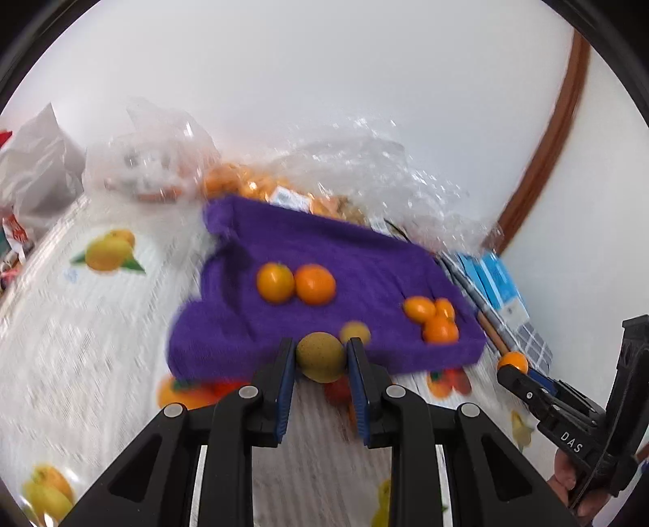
Would you say the surface at 264,373 sits under 5 centimeters away from the camera? Return JSON.
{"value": false}
Is distance camera to the surface at 227,342 smaller than 6 centimeters? Return JSON.
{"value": false}
distance from camera to the surface at 228,118? Report lengths in centimeters. Return JSON.
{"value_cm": 33.5}
What's nearer the camera in this picture, the surface at 196,207 or the surface at 129,281? Return JSON.
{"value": "surface at 129,281"}
What's the camera's distance to the surface at 300,479? Report lengths in centimeters. Return JSON.
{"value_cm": 12.5}
The surface at 256,75 from the surface at 264,373, distance? Report lengths in centimeters. Return JSON.
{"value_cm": 43.6}
Give the depth of the surface at 256,75 relative to the camera. Report lengths in centimeters. Return JSON.
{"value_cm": 29.5}
